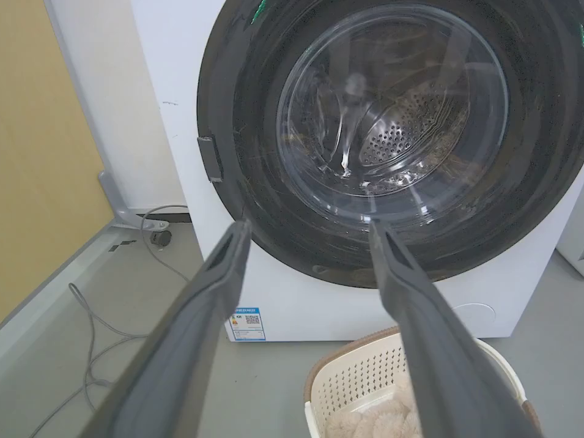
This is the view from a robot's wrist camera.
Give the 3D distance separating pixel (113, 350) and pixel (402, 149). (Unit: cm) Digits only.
77.8
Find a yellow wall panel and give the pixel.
(2, 169)
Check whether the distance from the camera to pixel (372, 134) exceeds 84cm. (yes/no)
no
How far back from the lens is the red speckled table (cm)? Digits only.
no red speckled table in this image
